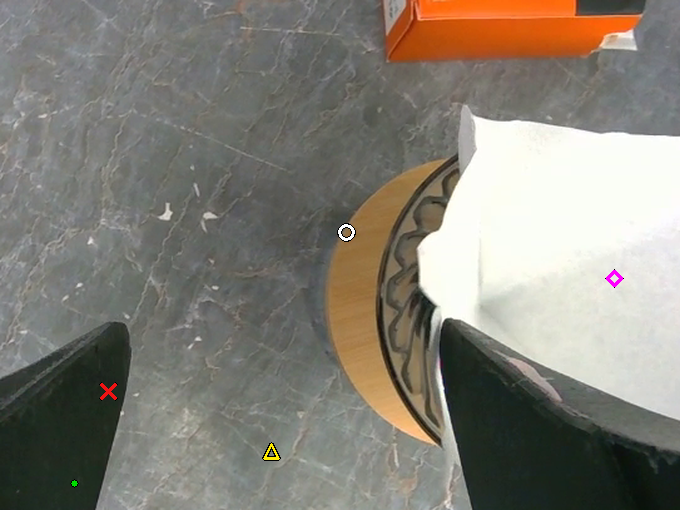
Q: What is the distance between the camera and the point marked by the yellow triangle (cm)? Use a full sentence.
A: The camera depth at the point marked by the yellow triangle is 31.2 cm.
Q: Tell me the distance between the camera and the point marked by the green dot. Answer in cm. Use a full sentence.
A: The distance from the camera to the point marked by the green dot is 10.4 cm.
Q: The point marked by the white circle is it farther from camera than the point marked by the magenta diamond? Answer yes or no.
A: yes
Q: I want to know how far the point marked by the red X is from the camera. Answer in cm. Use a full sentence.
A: Along the camera's viewing axis, the point marked by the red X is 12.5 cm out.
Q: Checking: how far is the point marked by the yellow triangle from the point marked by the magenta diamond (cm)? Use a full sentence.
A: Taking depth into account, the point marked by the yellow triangle and the point marked by the magenta diamond are 22.5 cm apart.
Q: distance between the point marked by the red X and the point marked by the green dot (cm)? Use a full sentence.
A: The Euclidean distance from the point marked by the red X to the point marked by the green dot measures 2.5 cm.
